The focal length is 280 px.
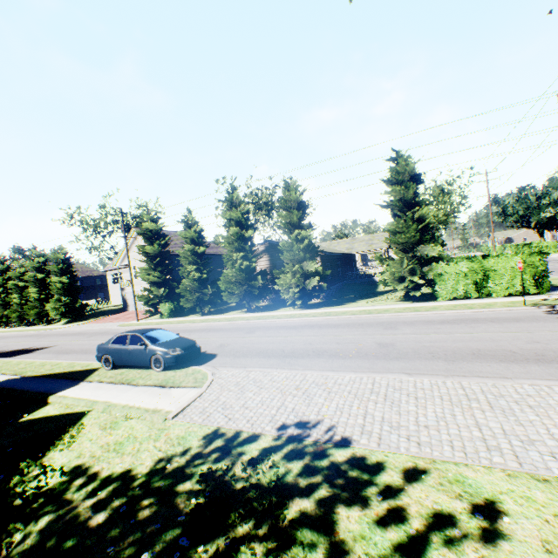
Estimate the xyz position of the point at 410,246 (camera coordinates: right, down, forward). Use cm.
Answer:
(912, -227, 1939)

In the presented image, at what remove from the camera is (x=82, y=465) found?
5.91m

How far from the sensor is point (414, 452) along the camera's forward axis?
16.4 feet

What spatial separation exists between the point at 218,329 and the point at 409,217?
597 inches

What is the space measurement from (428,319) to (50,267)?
45296 millimetres

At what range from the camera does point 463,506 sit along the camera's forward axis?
151 inches

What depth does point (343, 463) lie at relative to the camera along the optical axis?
4.95 meters

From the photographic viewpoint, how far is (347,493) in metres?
4.30

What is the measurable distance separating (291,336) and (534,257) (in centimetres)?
1499

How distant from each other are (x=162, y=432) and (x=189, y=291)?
2283cm

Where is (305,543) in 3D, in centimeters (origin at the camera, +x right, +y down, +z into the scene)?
(34, 342, 361)

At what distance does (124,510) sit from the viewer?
14.9 feet

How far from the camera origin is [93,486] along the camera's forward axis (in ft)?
17.1

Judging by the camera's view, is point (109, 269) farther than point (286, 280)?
Yes

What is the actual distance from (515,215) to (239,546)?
238ft

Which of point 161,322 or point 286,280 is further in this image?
point 161,322

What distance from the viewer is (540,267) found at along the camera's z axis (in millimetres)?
16172

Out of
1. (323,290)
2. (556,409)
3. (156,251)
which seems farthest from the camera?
(156,251)

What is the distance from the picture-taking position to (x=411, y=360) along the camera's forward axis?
9.18m

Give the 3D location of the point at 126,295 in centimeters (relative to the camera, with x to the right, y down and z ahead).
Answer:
(-2198, 233, 4031)

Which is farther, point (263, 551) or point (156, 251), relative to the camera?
point (156, 251)

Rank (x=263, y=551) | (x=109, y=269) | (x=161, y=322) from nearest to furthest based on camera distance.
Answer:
(x=263, y=551), (x=161, y=322), (x=109, y=269)

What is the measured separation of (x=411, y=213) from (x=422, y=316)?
8058mm
